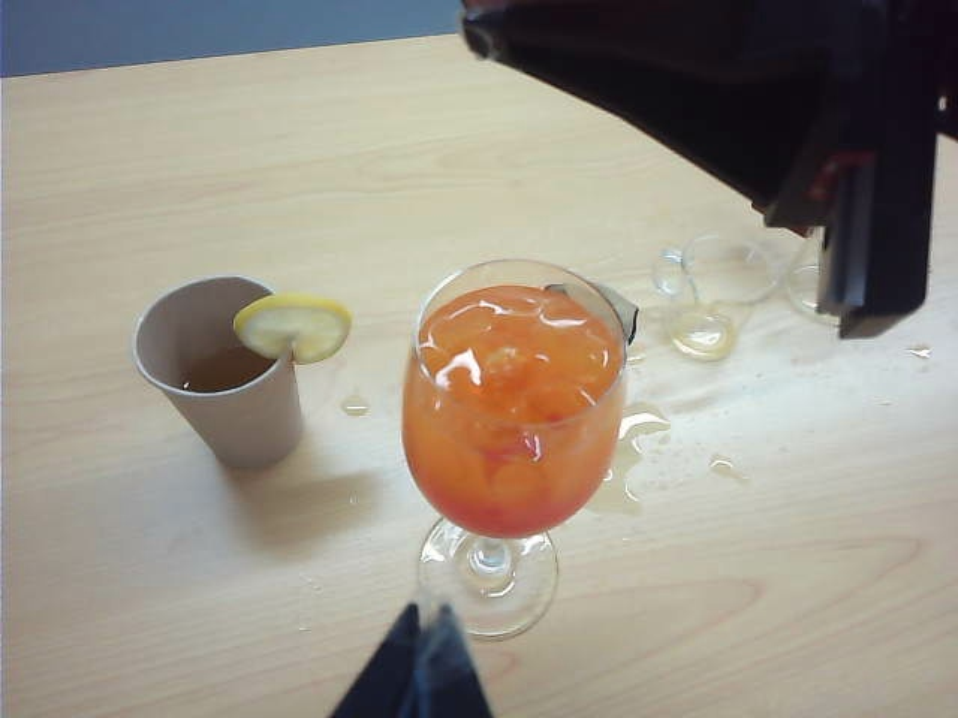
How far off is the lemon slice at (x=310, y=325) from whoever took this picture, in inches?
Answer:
approximately 12.8 in
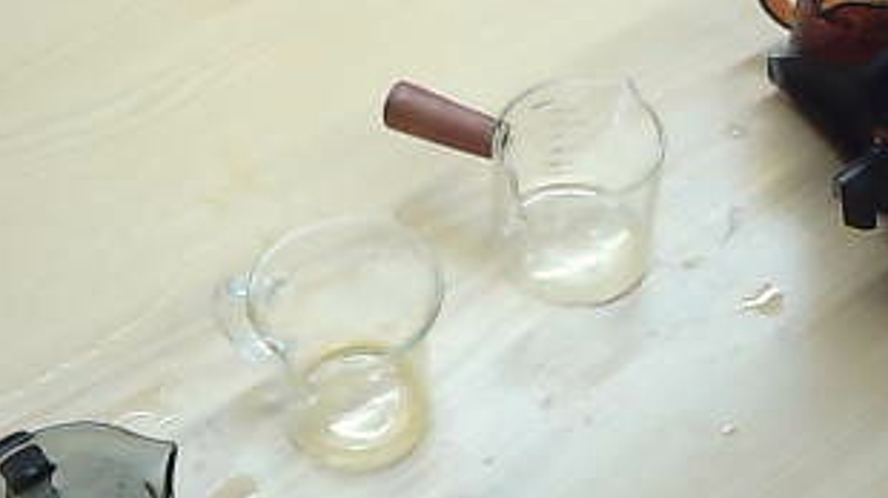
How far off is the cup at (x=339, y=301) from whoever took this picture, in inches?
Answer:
approximately 18.6 in
